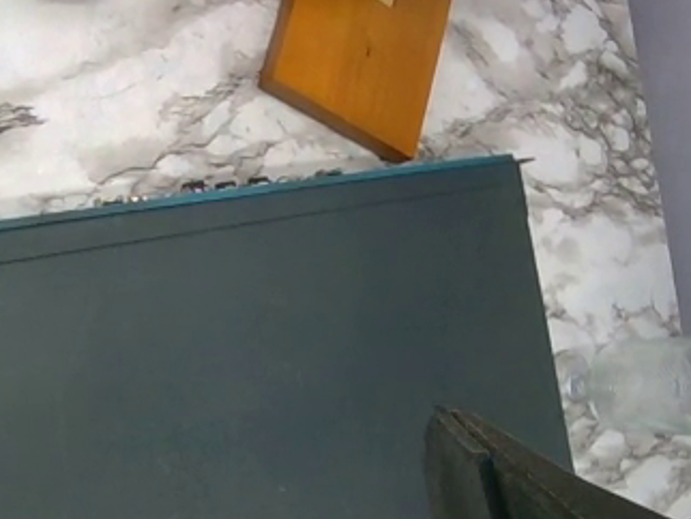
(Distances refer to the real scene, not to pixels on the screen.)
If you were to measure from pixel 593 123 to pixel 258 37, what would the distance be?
33.1 centimetres

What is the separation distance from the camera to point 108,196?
0.473 m

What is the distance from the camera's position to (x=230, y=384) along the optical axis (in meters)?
0.457

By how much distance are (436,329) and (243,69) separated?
207 mm

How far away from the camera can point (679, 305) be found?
82.6 centimetres

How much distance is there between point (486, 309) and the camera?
58.3 centimetres

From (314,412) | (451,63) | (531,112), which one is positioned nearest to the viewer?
(314,412)

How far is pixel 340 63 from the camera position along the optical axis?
564 millimetres

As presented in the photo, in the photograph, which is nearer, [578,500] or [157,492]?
[578,500]

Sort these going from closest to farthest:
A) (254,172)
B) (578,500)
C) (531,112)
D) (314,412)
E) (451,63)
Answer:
1. (578,500)
2. (314,412)
3. (254,172)
4. (451,63)
5. (531,112)

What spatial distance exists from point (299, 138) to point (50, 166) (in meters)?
0.171

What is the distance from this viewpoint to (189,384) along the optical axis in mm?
441

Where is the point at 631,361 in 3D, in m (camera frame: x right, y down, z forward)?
(0.211, 0.077, 0.652)

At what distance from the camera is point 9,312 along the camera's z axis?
38.8 centimetres

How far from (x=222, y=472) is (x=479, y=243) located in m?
0.244

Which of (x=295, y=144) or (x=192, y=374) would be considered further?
(x=295, y=144)

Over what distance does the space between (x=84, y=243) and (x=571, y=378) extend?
0.431 metres

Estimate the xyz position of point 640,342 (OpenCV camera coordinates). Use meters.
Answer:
(0.227, 0.066, 0.684)

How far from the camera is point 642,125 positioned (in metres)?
0.792

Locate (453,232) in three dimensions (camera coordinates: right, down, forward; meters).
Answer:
(0.070, -0.017, 0.574)

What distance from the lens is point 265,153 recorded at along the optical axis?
54.3cm

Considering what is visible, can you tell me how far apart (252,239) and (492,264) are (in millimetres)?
190

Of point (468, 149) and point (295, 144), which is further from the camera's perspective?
point (468, 149)
